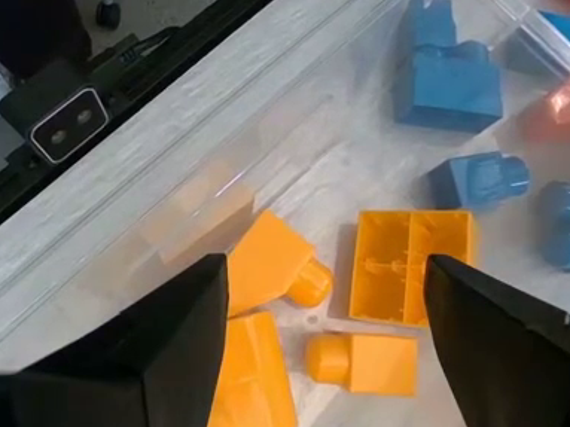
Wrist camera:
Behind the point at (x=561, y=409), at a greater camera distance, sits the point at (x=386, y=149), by 28cm.
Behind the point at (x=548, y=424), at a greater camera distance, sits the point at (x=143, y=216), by 24cm.
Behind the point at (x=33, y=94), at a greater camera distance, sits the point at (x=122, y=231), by 4cm.
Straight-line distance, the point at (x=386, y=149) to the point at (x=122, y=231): 18cm.
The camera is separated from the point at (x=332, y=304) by 31cm.
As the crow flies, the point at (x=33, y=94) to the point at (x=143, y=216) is 9cm.
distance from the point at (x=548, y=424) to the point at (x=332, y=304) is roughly 25cm
